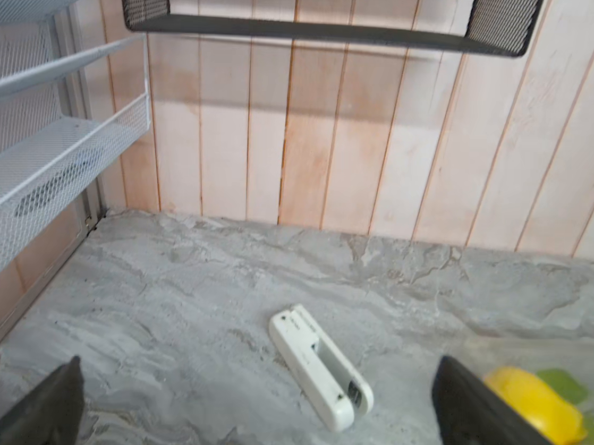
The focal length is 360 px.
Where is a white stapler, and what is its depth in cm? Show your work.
Position in the image: (320, 367)
Endpoints: (297, 381), (339, 349)
Apparent size = √((339 - 297)² + (381 - 349)²) = 53 px
True size ≈ 4.4 cm
Depth = focal length × true size / apparent size = 360 × 4.4 / 53 = 29.9 cm
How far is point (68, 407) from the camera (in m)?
0.086
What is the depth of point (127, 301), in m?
0.388
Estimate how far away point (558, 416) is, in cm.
24.3
